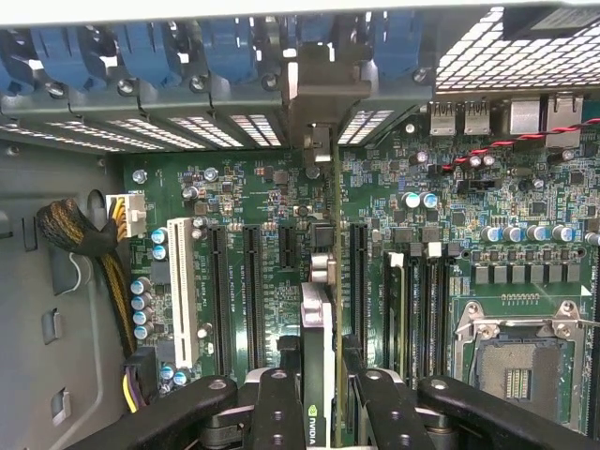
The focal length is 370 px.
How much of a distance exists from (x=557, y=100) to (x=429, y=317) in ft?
0.428

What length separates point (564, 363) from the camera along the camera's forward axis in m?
0.220

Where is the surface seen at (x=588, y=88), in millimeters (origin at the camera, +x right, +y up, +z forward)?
(135, 66, 171)

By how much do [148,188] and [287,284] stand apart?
99 millimetres

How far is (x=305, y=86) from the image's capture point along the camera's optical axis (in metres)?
0.100

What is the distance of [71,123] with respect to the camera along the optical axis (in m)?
0.120

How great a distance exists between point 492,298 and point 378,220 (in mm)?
83

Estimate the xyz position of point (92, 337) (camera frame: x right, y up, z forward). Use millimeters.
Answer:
(-110, -57, 194)

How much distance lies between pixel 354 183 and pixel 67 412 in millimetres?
187

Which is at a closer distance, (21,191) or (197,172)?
(21,191)

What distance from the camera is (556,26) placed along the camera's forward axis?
0.076 m

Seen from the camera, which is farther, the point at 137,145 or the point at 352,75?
the point at 137,145

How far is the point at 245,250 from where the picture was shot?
21.6 cm

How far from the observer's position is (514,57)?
13.2 cm

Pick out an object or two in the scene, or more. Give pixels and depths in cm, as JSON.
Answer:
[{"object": "gpu", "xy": [317, 319], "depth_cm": 13.6}, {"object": "CPU socket", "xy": [515, 361], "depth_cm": 21.9}]

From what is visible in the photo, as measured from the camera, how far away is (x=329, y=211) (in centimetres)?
21.5

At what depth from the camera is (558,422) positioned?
22.2 centimetres

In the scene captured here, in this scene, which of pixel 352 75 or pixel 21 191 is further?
pixel 21 191
